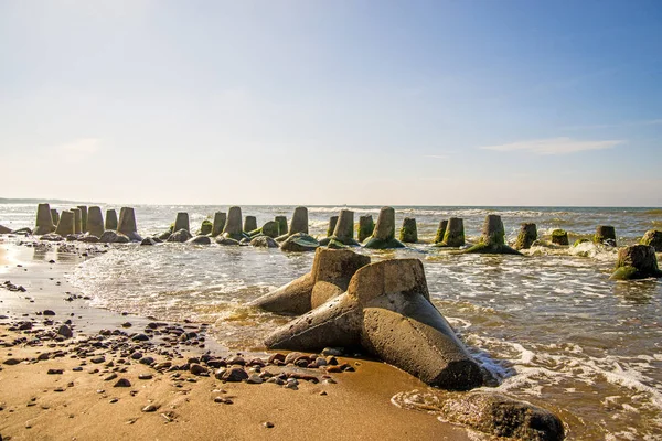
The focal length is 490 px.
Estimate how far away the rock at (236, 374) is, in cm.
450.4
